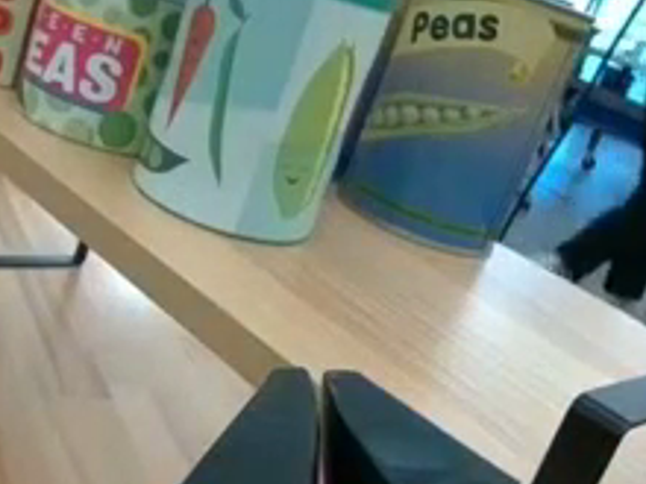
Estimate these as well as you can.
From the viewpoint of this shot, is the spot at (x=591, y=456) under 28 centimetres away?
Yes
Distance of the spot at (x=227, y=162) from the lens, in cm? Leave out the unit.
28.7
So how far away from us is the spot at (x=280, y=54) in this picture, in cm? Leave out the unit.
27.6
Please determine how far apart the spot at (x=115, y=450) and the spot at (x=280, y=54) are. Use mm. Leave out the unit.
225
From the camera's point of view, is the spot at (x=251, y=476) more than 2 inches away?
Yes
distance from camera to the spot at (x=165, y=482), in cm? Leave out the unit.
41.5
